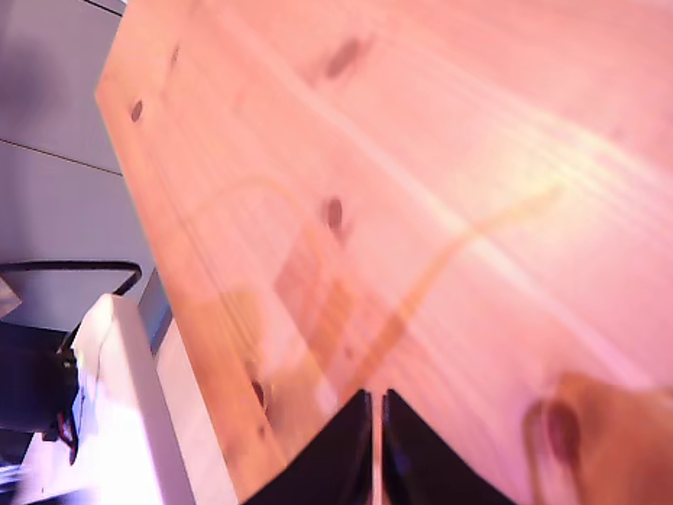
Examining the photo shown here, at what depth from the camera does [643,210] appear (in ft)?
0.590

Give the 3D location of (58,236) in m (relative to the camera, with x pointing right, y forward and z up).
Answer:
(-0.895, 2.169, 0.050)

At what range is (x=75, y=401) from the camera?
513 mm

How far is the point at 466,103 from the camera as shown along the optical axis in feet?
0.828

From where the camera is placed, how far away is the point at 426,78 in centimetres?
27.7

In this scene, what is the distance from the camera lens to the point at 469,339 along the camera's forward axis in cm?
22.2

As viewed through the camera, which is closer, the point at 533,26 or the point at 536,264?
the point at 536,264

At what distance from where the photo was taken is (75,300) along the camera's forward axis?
88.25 inches

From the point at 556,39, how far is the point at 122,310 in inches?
15.84

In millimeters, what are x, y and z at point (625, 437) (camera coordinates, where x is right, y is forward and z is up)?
(76, 168, -49)

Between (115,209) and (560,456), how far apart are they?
2.182 metres

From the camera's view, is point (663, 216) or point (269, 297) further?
point (269, 297)

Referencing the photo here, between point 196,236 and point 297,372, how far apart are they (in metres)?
0.174

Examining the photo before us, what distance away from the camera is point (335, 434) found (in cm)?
10.8

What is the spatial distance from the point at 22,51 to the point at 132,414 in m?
1.791

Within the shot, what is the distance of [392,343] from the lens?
0.832 feet

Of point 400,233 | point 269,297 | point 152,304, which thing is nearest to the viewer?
point 400,233

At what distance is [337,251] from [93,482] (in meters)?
0.271

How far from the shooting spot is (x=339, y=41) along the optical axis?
1.137ft

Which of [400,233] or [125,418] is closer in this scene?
[400,233]

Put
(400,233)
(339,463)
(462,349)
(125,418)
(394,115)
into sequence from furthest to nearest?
(125,418), (394,115), (400,233), (462,349), (339,463)

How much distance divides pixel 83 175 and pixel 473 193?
2.074 meters

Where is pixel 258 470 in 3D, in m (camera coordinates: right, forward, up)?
(-0.037, 0.312, -0.105)
